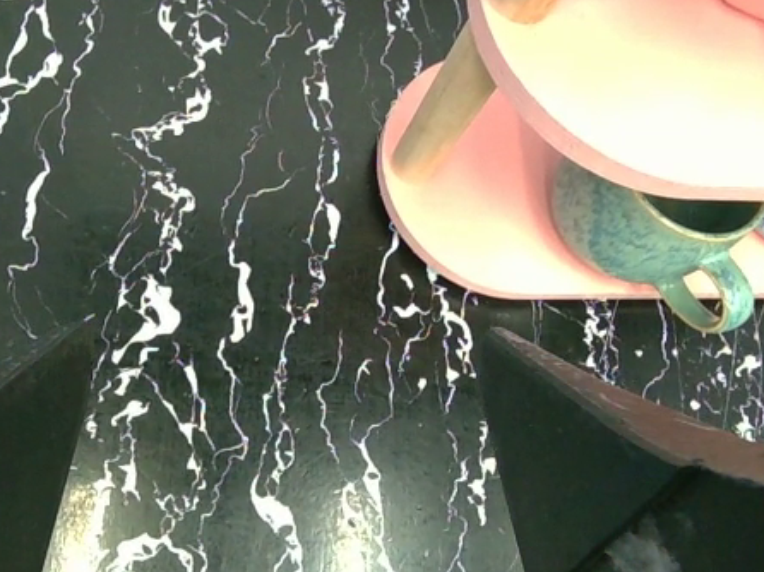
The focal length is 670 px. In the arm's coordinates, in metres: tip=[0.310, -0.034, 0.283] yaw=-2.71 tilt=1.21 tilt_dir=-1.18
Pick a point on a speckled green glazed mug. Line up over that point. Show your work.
Speckled green glazed mug: at (641, 237)
Spot straight below the gripper: (234, 431)
Error right in the picture ≈ 0.216 m
Error up in the picture ≈ 0.101 m
Picture right, in the arm's axes = (cos(yaw), sin(yaw)) = (cos(-2.71), sin(-2.71)) = (-0.908, -0.418)
Picture up, in the arm's axes = (-sin(yaw), cos(yaw)) = (0.418, -0.908)
Move = error right × picture right + error up × picture up = 0.216 × (-0.908, -0.418) + 0.101 × (0.418, -0.908) = (-0.154, -0.182) m
Target = tip + move = (0.310, -0.034) + (-0.154, -0.182) = (0.156, -0.216) m
Distance to move = √((-0.154)² + (-0.182)²) = 0.238 m
Lined up to begin with (within 0.02 m)? 0.238 ≥ 0.02, so no
